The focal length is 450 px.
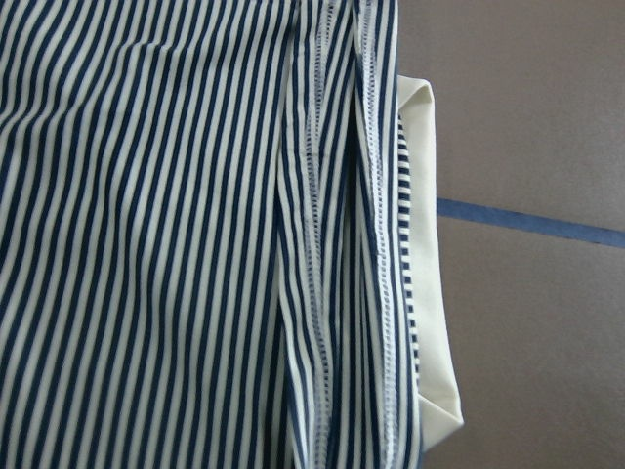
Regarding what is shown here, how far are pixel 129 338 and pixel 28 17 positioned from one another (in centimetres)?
15.6

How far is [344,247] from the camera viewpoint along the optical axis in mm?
204

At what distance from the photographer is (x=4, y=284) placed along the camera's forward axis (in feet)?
0.590

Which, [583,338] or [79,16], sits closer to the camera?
[79,16]

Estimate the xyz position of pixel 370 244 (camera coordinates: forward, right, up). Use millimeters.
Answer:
(199, 25, -5)

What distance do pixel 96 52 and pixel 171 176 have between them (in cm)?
7.2

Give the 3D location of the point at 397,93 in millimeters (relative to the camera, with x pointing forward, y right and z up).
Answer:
(225, 42, 70)

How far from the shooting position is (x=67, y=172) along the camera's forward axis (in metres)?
0.195

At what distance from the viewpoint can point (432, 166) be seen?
0.230 m

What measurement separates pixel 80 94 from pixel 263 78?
84mm

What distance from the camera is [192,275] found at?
0.191 m

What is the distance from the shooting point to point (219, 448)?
0.179m

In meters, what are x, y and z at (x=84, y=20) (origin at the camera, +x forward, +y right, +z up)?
(0.215, -0.109, 0.102)

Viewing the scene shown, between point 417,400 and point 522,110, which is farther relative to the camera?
point 522,110

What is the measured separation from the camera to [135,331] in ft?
0.607

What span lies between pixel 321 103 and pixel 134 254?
0.111 metres

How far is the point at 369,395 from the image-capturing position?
0.612 feet

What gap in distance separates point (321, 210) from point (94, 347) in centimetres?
11.0

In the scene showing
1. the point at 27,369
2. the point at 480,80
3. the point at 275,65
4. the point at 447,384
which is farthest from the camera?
the point at 480,80

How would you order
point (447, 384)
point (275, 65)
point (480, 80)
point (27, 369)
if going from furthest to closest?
point (480, 80) > point (275, 65) > point (447, 384) > point (27, 369)

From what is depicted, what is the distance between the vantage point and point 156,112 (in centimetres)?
21.0

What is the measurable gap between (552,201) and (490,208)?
0.134ft

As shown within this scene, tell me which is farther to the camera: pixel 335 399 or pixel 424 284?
pixel 424 284
